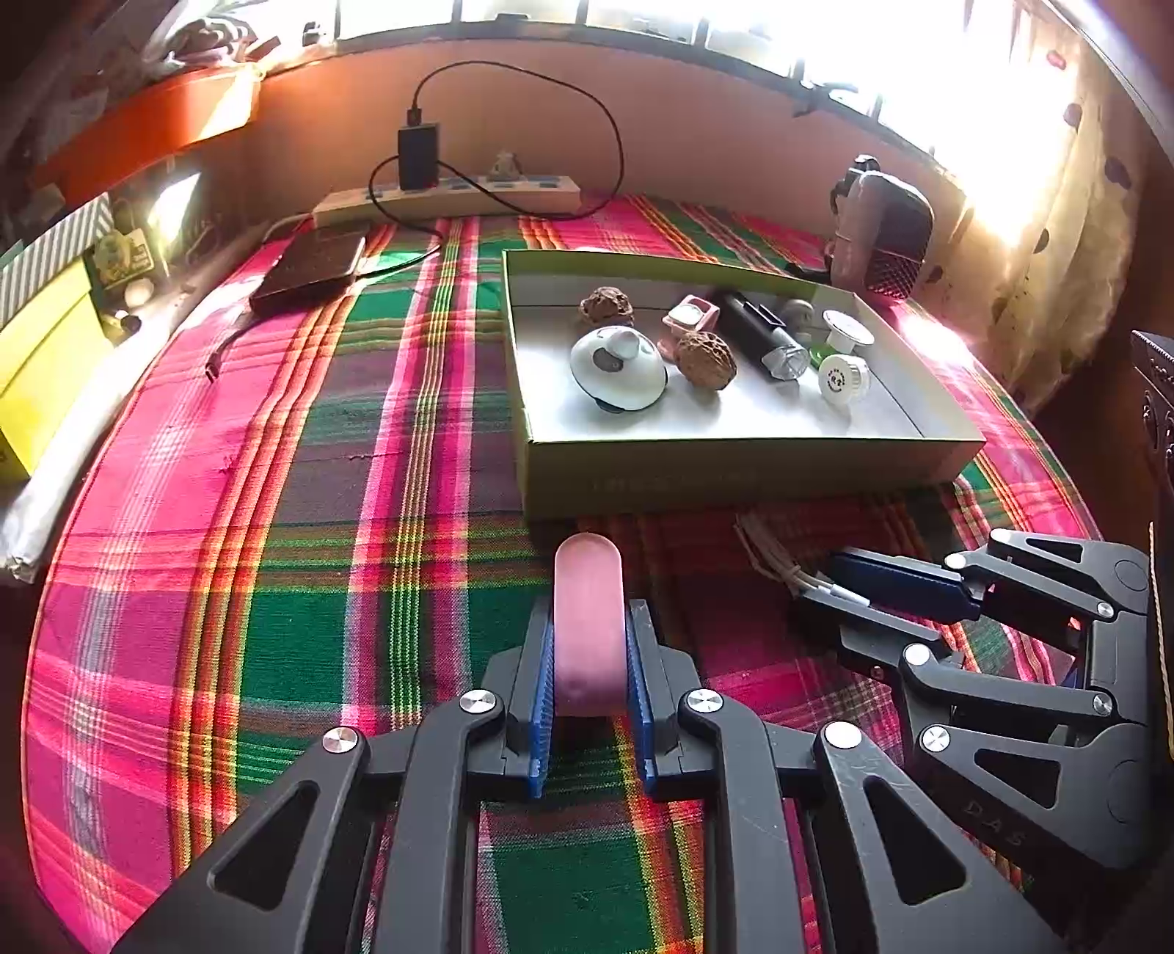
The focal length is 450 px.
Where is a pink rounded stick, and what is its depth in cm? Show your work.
Location: (588, 571)
Endpoints: (553, 625), (624, 624)
Size in pixels = sqrt((624 - 553)^2 + (625 - 624)^2) = 71 px
True size: about 1.7 cm
Depth = focal length * true size / size in pixels = 450 * 1.7 / 71 = 10.8 cm
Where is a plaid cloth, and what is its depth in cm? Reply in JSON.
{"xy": [299, 544], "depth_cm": 13.1}
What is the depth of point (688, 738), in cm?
7.3
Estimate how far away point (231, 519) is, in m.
0.13
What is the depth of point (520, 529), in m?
0.15
